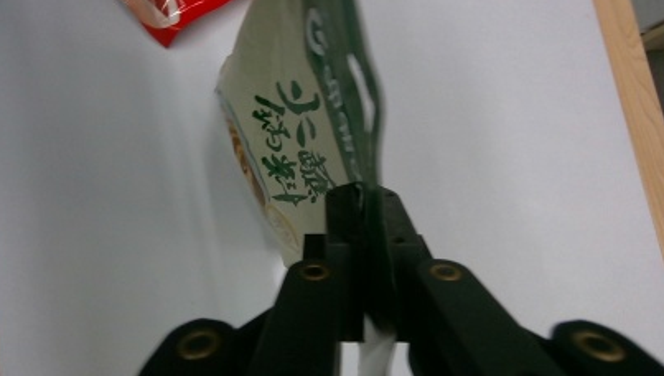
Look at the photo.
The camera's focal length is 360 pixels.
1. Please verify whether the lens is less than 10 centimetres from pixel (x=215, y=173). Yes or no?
no
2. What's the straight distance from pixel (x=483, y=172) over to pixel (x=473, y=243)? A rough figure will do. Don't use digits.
six centimetres
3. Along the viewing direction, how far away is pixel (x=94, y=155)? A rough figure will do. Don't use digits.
twenty-one centimetres
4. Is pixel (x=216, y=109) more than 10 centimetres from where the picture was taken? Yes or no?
yes
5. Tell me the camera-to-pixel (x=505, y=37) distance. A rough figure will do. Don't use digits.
thirty-one centimetres
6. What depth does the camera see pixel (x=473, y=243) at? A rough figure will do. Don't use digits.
twenty-seven centimetres
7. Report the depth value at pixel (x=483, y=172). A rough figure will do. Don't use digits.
twenty-eight centimetres
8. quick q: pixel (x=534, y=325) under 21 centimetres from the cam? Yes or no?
no
